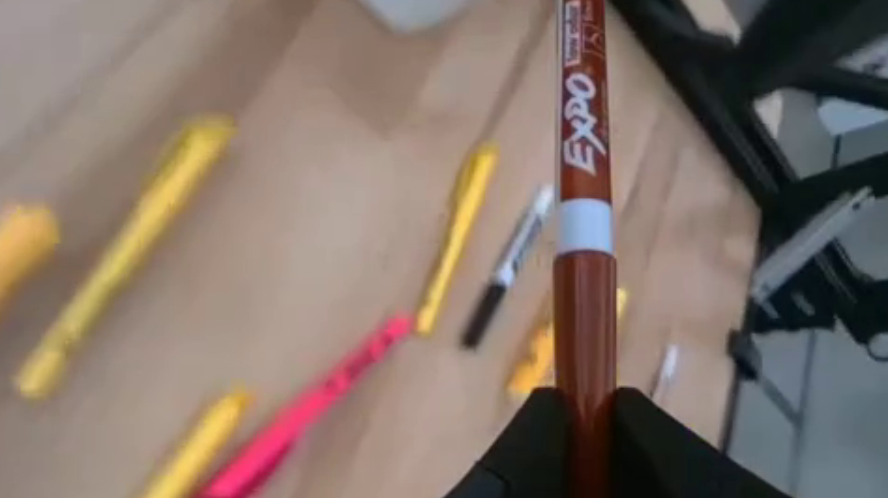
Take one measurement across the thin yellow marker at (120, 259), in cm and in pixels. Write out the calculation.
True span ~ 13.7 cm
Edges: (27, 395), (220, 116)
Apparent span = sqrt((220 - 27)**2 + (395 - 116)**2) = 339 px
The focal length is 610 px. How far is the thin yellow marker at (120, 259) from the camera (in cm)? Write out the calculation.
Distance from the camera = focal length * true span / apparent span = 610 * 13.7 / 339 = 24.7 cm
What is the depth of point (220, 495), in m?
0.253
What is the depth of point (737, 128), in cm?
61.2
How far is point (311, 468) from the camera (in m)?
0.289
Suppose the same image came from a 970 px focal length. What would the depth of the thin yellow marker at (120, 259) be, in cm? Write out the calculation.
Distance from the camera = focal length * true span / apparent span = 970 * 13.7 / 339 = 39.2 cm
